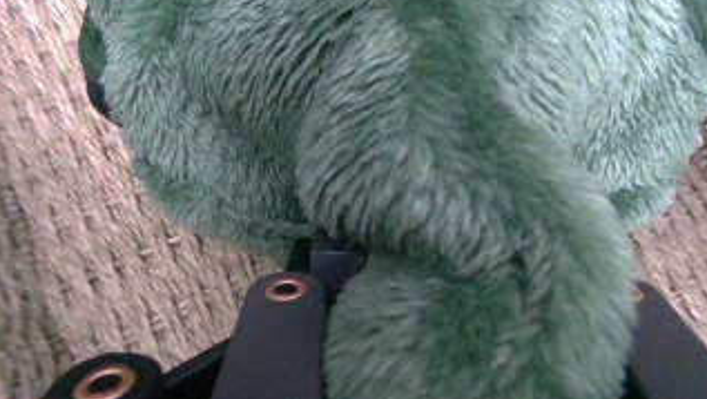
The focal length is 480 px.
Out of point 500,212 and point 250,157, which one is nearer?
point 500,212

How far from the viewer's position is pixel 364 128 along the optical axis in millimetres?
73

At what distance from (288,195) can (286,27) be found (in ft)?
0.10

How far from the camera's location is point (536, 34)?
0.248ft

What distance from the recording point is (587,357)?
0.06m

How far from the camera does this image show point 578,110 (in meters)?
0.08

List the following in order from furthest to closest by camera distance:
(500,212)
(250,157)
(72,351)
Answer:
1. (72,351)
2. (250,157)
3. (500,212)

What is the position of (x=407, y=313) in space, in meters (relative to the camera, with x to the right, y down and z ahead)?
(0.007, 0.015, 0.066)

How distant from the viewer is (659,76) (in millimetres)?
86

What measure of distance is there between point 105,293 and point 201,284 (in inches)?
1.43

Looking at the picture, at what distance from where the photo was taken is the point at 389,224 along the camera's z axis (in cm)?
7.1

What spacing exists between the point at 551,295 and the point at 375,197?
0.03m

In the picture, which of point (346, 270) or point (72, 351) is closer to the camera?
point (346, 270)

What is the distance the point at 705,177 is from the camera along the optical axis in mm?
185

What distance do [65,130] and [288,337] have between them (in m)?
0.18

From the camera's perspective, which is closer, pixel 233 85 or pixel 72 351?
pixel 233 85

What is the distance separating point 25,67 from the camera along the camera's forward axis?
210mm

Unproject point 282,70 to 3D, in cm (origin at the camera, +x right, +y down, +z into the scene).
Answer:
(-1.2, -2.1, 7.9)

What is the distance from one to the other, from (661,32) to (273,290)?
3.28 inches

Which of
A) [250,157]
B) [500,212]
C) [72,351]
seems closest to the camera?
[500,212]

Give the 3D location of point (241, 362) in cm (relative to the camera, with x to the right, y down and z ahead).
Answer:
(-1.4, 2.1, 6.4)

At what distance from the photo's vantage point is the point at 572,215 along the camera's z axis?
65mm

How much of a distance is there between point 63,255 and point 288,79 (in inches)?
6.15
